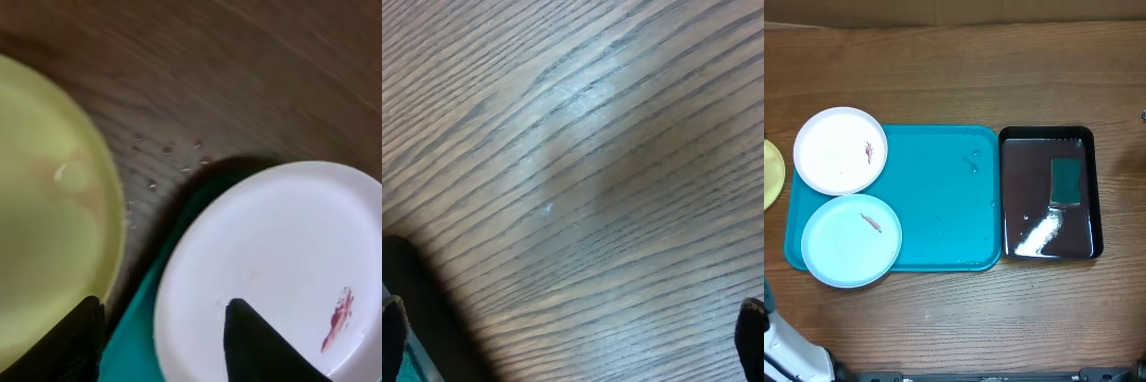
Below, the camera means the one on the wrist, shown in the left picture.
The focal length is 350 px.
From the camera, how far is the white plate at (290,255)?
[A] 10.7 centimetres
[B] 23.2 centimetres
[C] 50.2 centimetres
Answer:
[B] 23.2 centimetres
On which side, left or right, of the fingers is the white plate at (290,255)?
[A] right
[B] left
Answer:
[A] right
